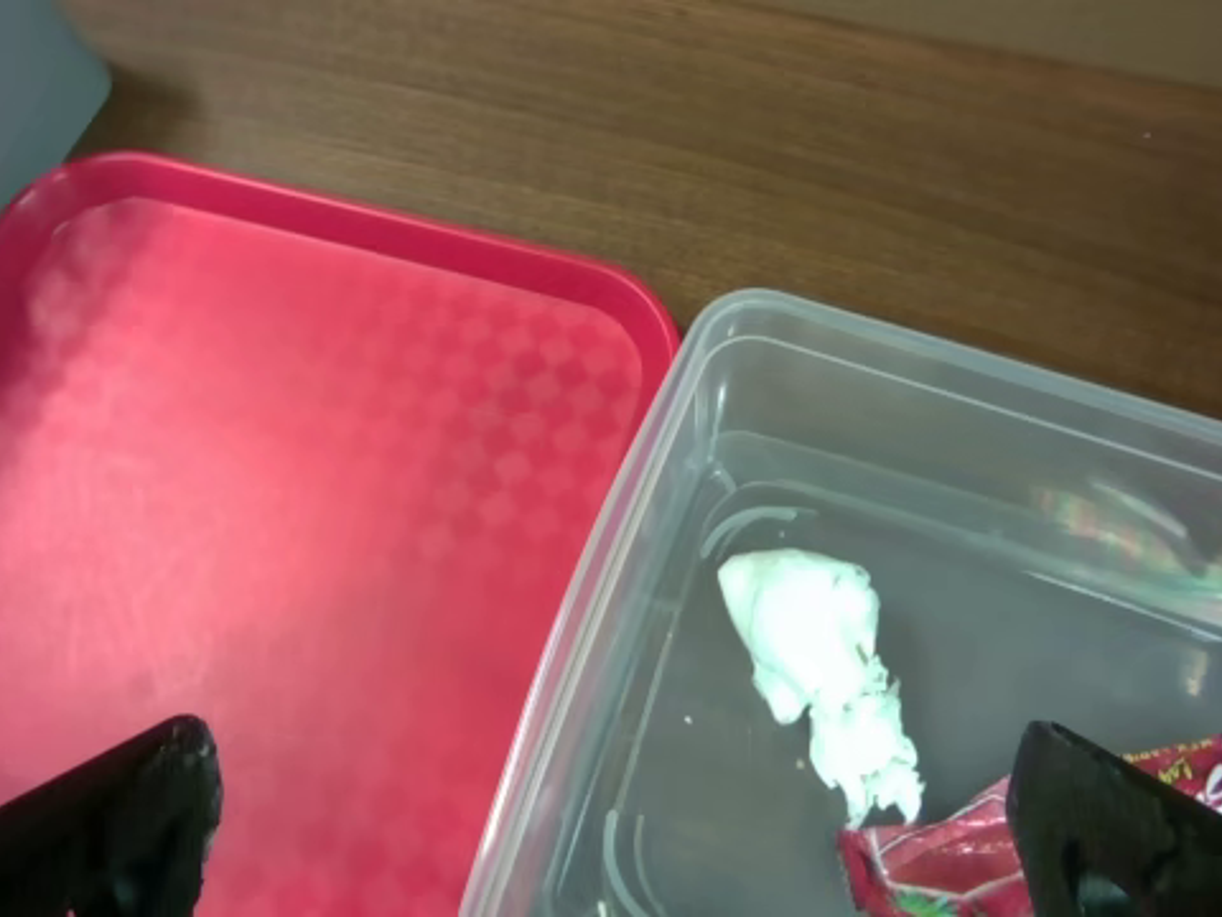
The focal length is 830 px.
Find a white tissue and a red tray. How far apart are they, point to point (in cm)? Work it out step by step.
White tissue: at (805, 607), depth ≈ 25.3 cm
Red tray: at (210, 482), depth ≈ 31.3 cm
Difference across the image ≈ 21.5 cm
Depth difference = 31.3 − 25.3 = 6.0 cm
Distance = √(difference across the image² + depth difference²) = √(21.5² + 6.0²) = 22.3 cm
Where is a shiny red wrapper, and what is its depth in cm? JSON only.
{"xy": [930, 869], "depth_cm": 24.3}
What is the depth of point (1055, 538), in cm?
28.5
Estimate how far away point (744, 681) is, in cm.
27.9
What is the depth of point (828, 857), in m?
0.258
